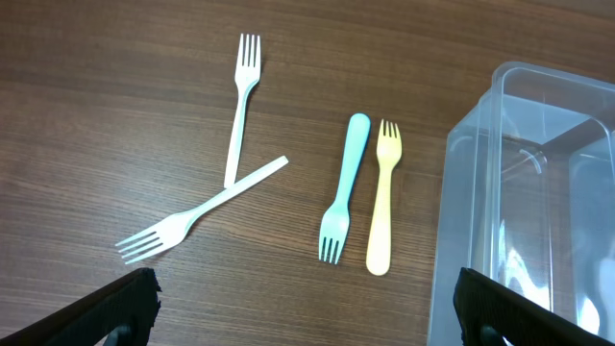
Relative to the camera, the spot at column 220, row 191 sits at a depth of 299 millimetres.
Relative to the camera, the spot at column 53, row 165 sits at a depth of 295 millimetres.
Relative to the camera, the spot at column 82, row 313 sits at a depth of 65 millimetres.
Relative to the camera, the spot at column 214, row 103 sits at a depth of 330 millimetres.
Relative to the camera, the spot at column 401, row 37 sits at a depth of 379 millimetres.
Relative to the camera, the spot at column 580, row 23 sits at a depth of 411 millimetres.
